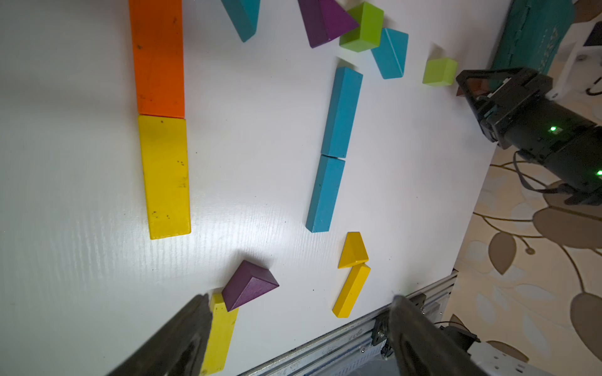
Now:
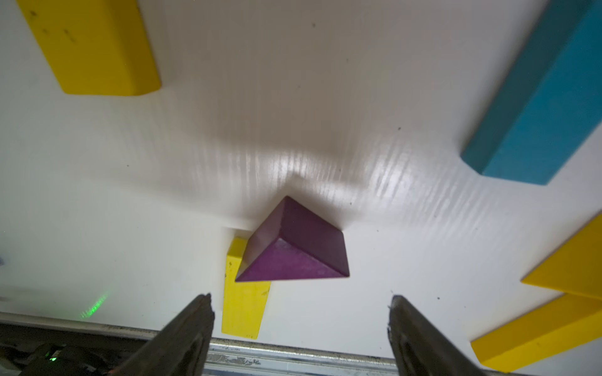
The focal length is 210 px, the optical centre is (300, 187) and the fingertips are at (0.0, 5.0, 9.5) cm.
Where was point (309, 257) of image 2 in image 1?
[263, 281]
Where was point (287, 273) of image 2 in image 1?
[254, 295]
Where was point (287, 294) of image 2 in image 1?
[246, 319]
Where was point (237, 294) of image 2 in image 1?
[217, 331]
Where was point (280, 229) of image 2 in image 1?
[249, 273]
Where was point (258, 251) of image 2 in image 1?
[238, 289]
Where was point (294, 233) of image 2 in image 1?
[255, 274]
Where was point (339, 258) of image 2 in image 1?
[273, 279]
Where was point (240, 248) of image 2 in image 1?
[219, 298]
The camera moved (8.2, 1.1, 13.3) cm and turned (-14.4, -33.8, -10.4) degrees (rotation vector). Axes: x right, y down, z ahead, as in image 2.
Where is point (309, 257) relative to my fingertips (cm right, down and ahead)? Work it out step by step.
In image 1: (263, 281)
Lens distortion: small
Without the rotation = (263, 281) rotated by (14.4, 33.8, 10.4) degrees = (378, 229)
Parallax in x = 378 - 309 = 69 px
Pixels from centre = 378 - 300 = 78 px
Depth = (focal length × move right - pixels from centre × move ahead) / parallax = (210 × 8.2 - 78 × 13.3) / 69 = (1722 - 1037.4) / 69 = 684.6 / 69 = 9.9 cm
Right of the camera ≈ 0.4 cm
Down from the camera ≈ 3.1 cm
From the fingertips = (right, down, depth) - fingertips = (0.4, 3.1, 9.9) - (0.0, 5.0, 9.5) = (0.4, -1.9, 0.4) cm
Would closing now pinch that exact spot? maybe
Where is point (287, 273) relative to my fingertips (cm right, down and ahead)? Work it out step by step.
In image 1: (254, 295)
Lens distortion: small
Without the rotation = (254, 295) rotated by (14.4, 33.8, 10.4) degrees = (367, 238)
Parallax in x = 367 - 287 = 80 px
Pixels from centre = 367 - 300 = 67 px
Depth = (focal length × move right - pixels from centre × move ahead) / parallax = (210 × 8.2 - 67 × 13.3) / 80 = (1722 - 891.1) / 80 = 830.9 / 80 = 10.4 cm
Right of the camera ≈ -0.6 cm
Down from the camera ≈ 4.0 cm
From the fingertips = (right, down, depth) - fingertips = (-0.6, 4.0, 10.4) - (0.0, 5.0, 9.5) = (-0.6, -1.0, 0.9) cm
Would closing now pinch that exact spot? maybe
